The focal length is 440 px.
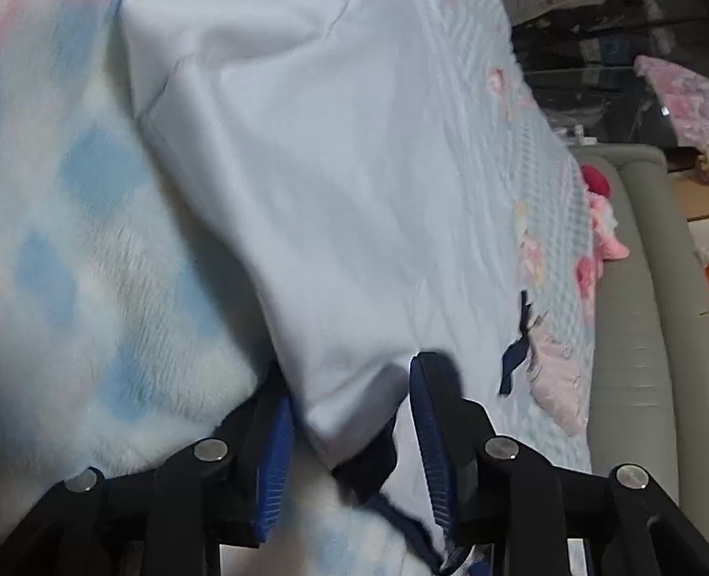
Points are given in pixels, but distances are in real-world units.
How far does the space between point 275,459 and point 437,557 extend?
0.494ft

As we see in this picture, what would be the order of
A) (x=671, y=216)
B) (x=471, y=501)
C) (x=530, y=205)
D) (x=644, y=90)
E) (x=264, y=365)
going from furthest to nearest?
(x=644, y=90), (x=671, y=216), (x=530, y=205), (x=264, y=365), (x=471, y=501)

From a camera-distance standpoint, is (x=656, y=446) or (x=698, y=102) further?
(x=698, y=102)

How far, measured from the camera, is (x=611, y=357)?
0.949 m

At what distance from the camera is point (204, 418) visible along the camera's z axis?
0.290 ft

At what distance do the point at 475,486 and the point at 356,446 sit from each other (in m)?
0.054

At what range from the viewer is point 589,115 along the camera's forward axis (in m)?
1.987

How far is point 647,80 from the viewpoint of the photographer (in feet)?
5.361

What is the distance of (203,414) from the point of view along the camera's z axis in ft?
0.288

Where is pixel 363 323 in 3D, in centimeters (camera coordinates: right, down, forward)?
(0.2, 1.0, 11.8)

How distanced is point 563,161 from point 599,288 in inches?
13.92

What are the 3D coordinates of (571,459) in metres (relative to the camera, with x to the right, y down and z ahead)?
(0.308, 0.250, 0.546)

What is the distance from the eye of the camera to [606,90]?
72.81 inches

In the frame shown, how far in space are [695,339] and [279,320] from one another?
1.259 m

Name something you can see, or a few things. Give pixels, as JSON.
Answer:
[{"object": "pale blue T-shirt", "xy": [362, 176]}]

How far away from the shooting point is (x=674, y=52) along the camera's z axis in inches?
60.97

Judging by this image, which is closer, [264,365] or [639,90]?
[264,365]

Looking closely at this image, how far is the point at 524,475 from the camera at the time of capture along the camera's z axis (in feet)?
0.229
